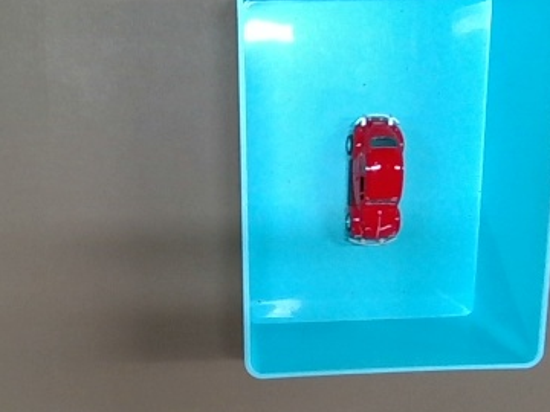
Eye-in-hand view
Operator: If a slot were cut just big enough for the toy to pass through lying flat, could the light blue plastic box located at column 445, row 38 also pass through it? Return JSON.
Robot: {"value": "no"}
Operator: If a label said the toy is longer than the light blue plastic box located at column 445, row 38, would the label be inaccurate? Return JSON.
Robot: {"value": "yes"}
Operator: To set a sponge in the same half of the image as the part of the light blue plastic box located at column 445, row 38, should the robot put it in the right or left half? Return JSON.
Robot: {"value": "right"}
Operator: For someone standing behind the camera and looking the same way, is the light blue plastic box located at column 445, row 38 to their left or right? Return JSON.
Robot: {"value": "right"}
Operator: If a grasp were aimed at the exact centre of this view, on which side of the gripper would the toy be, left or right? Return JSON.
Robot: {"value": "right"}
